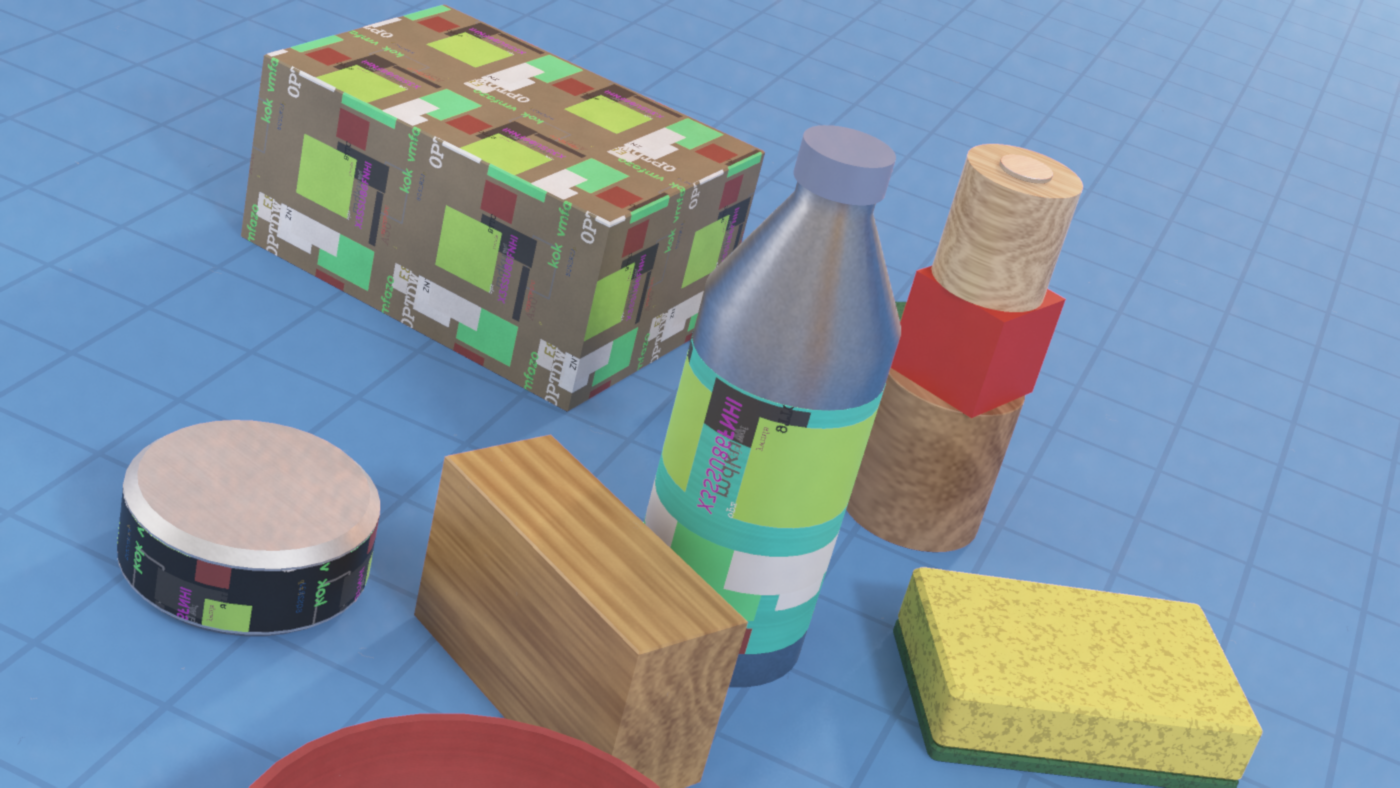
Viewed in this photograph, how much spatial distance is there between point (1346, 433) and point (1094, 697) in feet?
1.149

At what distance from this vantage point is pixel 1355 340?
1082mm

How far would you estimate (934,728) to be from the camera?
27.19 inches

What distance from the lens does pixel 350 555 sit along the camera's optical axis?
26.38 inches

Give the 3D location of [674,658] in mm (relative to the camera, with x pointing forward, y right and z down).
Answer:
(609, -8, 79)

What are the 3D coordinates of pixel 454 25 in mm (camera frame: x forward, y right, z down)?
(934, -113, -170)

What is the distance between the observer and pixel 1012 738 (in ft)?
2.263

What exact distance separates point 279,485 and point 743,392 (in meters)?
0.163

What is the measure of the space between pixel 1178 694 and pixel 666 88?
571mm

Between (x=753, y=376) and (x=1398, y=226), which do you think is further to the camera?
(x=1398, y=226)

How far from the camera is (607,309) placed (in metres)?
0.823

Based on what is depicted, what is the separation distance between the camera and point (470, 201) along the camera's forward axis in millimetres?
824

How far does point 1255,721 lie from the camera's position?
703mm

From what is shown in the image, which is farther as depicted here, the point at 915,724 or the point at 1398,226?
the point at 1398,226

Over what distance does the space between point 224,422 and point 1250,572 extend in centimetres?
42.6

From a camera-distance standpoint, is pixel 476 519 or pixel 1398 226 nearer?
pixel 476 519

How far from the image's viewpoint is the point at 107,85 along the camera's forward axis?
1003 mm
